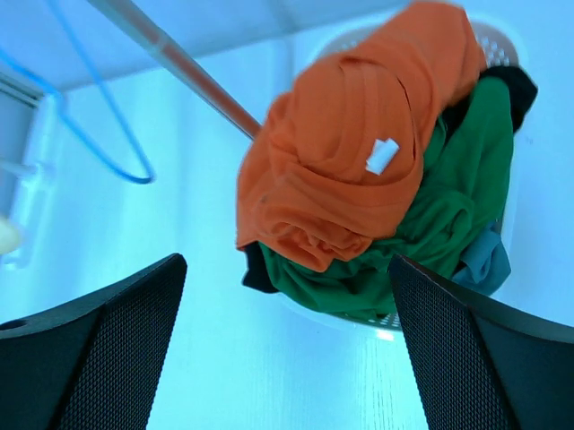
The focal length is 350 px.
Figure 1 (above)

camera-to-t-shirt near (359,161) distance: 28.1 cm
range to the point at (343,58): 31.6 cm
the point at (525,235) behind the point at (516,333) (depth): 31.6 cm
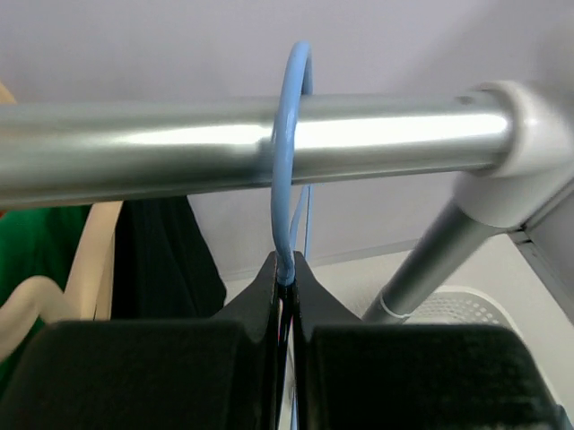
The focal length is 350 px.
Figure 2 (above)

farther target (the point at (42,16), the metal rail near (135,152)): the point at (42,16)
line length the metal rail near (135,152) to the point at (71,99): 29.0 cm
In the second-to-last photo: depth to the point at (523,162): 40.2 cm
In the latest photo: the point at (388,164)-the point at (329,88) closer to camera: the point at (388,164)
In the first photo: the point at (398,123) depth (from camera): 27.5 cm
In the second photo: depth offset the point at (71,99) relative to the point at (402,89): -9.1 cm
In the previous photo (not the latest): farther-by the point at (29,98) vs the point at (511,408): 70.6 cm
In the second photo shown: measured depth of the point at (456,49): 36.2 cm
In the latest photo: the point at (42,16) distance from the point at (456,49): 36.8 cm
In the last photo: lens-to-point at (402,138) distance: 7.6 cm
